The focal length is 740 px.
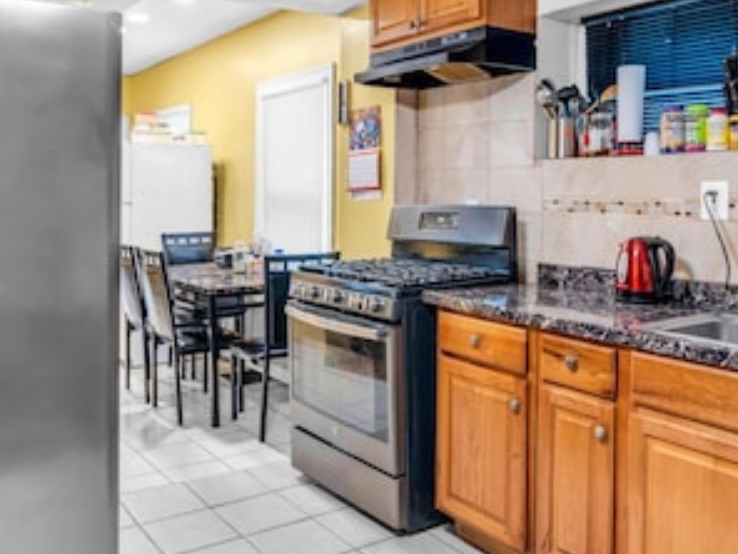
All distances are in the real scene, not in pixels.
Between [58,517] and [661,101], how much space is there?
2.49 metres

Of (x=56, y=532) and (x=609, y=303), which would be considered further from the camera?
(x=609, y=303)

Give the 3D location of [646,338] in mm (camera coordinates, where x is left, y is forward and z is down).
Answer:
(-724, 2058, 147)

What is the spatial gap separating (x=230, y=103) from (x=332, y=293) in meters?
3.23

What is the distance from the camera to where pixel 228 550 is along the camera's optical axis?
270cm

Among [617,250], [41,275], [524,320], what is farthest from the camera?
[617,250]

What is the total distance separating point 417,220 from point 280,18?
7.32 feet

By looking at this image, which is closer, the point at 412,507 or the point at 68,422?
the point at 68,422

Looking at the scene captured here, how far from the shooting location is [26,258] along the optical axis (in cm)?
190

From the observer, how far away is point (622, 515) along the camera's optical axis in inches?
86.5

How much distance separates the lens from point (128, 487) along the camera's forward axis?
3176 mm

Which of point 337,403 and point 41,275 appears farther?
point 337,403

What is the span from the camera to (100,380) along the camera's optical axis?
205 centimetres

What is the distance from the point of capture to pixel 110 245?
6.65 feet

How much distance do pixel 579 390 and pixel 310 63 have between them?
120 inches

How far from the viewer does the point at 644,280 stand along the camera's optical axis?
256 cm

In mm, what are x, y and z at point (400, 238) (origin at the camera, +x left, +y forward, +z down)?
(-137, 3511, -197)

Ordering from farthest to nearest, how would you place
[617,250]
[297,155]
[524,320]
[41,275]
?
1. [297,155]
2. [617,250]
3. [524,320]
4. [41,275]

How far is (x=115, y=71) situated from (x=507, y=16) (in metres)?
1.66

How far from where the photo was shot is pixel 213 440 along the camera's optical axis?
3777 millimetres

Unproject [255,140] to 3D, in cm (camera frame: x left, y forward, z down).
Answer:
(84, 528, -101)

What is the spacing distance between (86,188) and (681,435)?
1.68 meters

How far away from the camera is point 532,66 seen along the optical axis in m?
3.05
